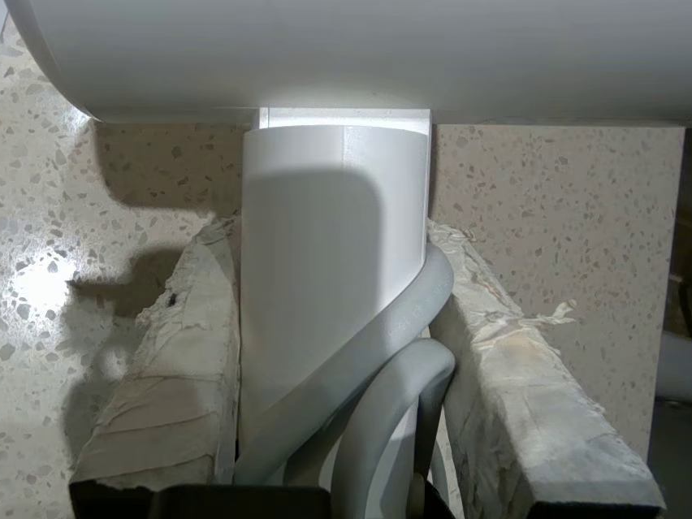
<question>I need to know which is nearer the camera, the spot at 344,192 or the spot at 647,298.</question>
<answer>The spot at 344,192.</answer>
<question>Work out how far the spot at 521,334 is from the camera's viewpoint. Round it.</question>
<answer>About 10 cm.</answer>
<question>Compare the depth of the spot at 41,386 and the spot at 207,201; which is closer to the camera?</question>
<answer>The spot at 41,386.</answer>
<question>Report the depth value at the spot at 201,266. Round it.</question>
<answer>About 11 cm.</answer>
